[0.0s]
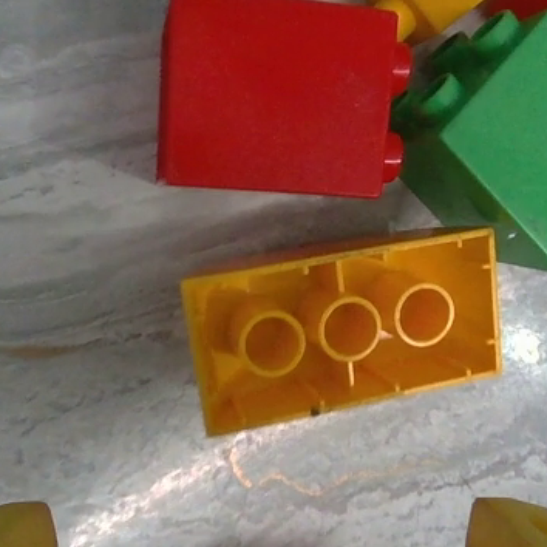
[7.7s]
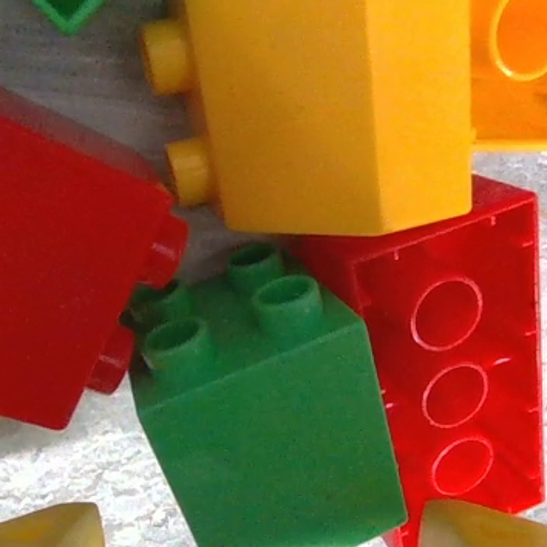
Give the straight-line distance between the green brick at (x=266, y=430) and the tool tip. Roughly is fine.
approx. 2 cm
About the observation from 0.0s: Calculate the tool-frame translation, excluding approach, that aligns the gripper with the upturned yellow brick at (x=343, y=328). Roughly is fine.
right 2 cm / up 1 cm
